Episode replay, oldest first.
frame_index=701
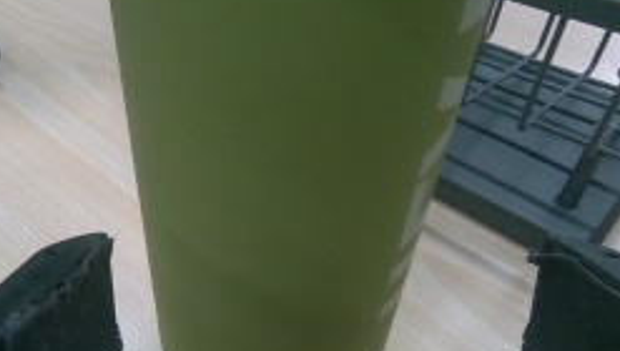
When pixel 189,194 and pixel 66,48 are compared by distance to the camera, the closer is pixel 189,194.
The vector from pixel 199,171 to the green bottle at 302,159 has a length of 2 cm.
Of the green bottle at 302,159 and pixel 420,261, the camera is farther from pixel 420,261.
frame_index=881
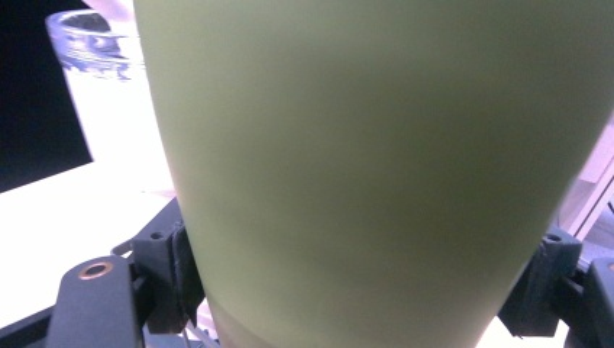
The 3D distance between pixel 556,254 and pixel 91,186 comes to 55 cm.
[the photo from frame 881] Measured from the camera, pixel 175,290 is 7 cm away.
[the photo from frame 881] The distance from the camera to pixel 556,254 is 7 cm.
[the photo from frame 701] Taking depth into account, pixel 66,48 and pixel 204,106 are 31 cm apart.
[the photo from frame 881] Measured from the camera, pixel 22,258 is 34 cm away.
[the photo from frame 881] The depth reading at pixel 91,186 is 47 cm.
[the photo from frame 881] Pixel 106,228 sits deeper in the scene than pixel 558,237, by 32 cm.
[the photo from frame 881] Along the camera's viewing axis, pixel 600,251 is 135 cm out.
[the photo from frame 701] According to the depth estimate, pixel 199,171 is 10 cm from the camera.
